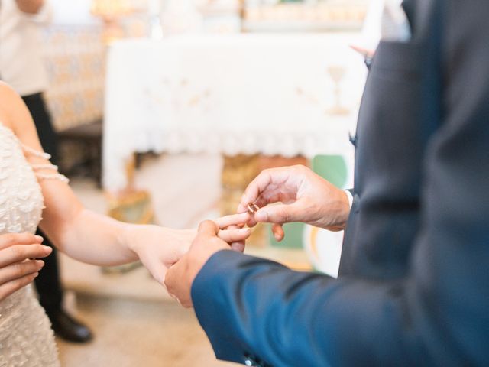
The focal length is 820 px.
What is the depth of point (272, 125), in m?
3.357
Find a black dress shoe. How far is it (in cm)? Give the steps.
Pixel: (69, 327)
Edge pixels: (47, 313), (89, 340)
Apparent span = √((89 − 47)² + (340 − 313)²) = 50 px
Real span ≈ 20.5 cm
Distance = focal length × real span ÷ apparent span = 820 × 20.5 ÷ 50 = 336.2 cm
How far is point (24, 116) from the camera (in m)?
2.354
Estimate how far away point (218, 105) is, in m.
3.390
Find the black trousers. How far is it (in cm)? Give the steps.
Pixel: (51, 261)
Edge pixels: (40, 93), (51, 310)
Apparent span = √((51 − 40)² + (310 − 93)²) = 217 px
Real span ≈ 87.9 cm
Distance = focal length × real span ÷ apparent span = 820 × 87.9 ÷ 217 = 332.2 cm
